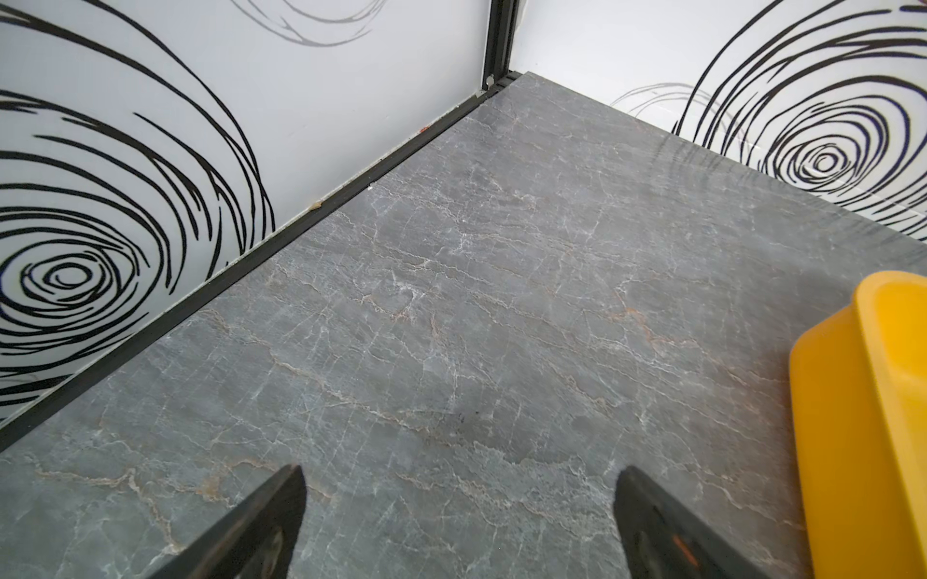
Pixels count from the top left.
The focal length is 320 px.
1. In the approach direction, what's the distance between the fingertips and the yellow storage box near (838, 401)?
8.1 cm
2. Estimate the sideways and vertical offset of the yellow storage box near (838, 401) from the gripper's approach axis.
22.4 cm right, 5.2 cm down
